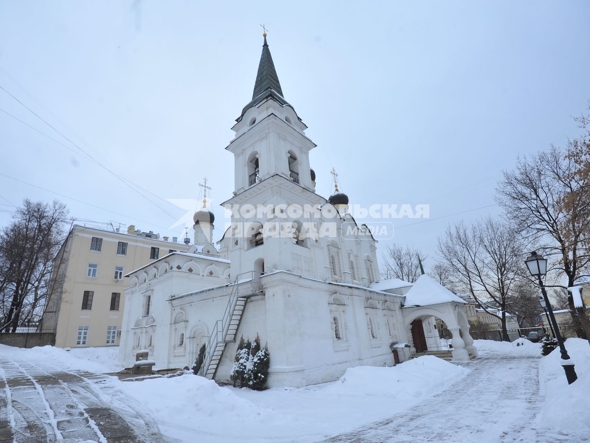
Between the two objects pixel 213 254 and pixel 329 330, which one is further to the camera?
pixel 213 254

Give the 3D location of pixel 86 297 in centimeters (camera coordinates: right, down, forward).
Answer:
(-1991, 719, 2940)

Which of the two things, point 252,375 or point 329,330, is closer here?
point 252,375

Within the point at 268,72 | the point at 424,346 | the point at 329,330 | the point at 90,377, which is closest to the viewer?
the point at 90,377

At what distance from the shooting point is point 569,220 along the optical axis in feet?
29.6

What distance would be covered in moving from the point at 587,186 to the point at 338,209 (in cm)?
1742

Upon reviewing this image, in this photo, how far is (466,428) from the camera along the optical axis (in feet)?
19.7

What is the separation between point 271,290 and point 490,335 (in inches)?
1088

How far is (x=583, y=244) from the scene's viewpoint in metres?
10.2

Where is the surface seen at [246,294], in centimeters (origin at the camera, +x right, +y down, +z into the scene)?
(-214, 321, 1355)

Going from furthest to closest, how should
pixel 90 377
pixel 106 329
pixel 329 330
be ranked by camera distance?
1. pixel 106 329
2. pixel 329 330
3. pixel 90 377

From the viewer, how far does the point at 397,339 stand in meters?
20.4

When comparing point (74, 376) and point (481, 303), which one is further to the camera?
point (481, 303)

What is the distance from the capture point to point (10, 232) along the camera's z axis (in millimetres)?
29281

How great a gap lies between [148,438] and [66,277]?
30.2 m

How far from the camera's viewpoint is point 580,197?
340 inches

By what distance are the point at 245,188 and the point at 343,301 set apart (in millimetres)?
7975

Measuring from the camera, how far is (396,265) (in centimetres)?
4011

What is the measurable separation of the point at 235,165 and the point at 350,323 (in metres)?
10.7

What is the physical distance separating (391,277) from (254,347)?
31133mm

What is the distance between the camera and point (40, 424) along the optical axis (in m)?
5.95

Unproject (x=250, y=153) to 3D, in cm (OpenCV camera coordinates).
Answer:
(-249, -381, 1726)

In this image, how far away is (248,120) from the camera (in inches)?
700
